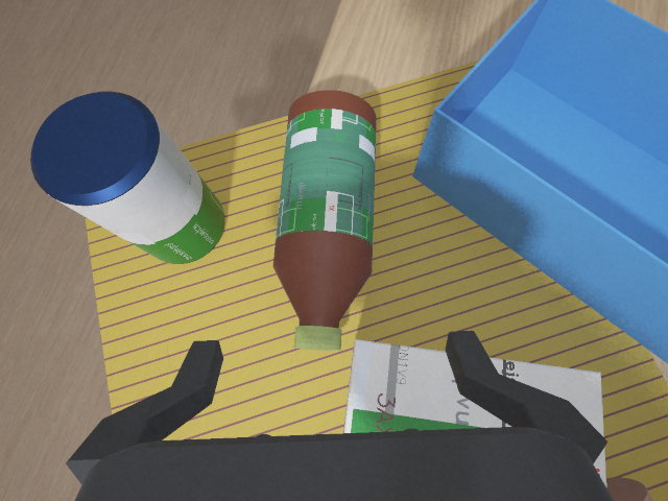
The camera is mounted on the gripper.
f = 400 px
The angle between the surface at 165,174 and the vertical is 0°.
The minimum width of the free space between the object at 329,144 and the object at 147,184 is 4.8cm.
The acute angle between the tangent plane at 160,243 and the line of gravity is 0°.
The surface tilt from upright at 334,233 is 75°.
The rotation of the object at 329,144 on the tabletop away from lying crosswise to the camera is 87°.
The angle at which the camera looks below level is 73°.
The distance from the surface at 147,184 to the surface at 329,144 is 11.2cm.
